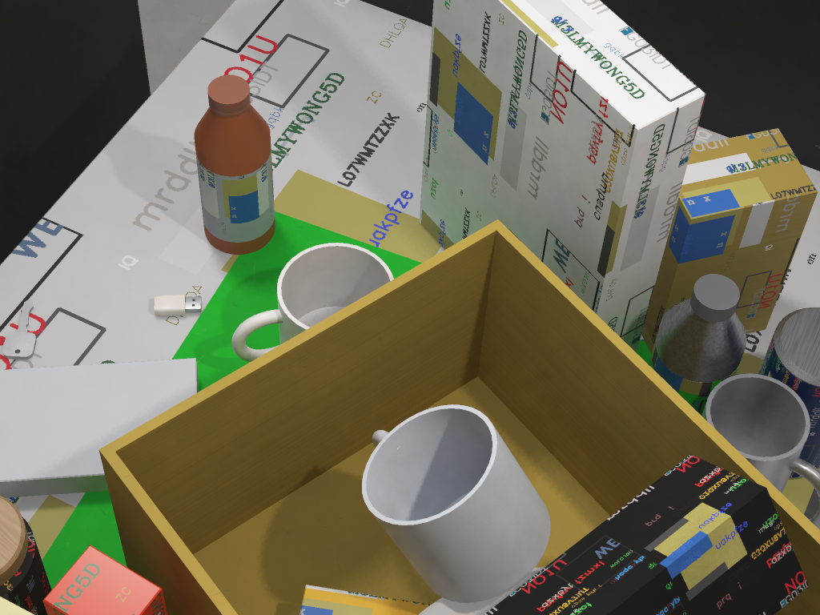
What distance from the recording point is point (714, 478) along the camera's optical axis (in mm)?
823

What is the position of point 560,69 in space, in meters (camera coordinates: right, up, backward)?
(0.093, 0.147, -0.922)

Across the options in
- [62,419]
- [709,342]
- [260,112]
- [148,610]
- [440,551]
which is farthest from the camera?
[260,112]

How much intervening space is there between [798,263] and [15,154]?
0.739 meters

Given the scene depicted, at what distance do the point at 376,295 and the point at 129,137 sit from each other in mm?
399

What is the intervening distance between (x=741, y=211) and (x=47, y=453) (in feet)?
1.650

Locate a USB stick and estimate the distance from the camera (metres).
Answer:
(177,305), 1.131 metres

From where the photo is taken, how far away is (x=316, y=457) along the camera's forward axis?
1.029 m

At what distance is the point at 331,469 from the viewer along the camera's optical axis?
41.49 inches

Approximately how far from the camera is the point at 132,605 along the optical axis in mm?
776

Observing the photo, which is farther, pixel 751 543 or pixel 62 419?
pixel 62 419

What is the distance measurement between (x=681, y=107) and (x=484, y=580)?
1.012 ft

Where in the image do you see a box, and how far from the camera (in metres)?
(734, 226), 1.024 metres

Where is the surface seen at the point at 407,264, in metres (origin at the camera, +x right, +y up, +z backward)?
(-0.002, 0.034, -1.174)

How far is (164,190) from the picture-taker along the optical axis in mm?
1213

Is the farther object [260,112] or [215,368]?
[260,112]

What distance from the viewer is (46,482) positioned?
102.2cm

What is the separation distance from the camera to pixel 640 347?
113.3cm

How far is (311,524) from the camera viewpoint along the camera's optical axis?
3.369 feet
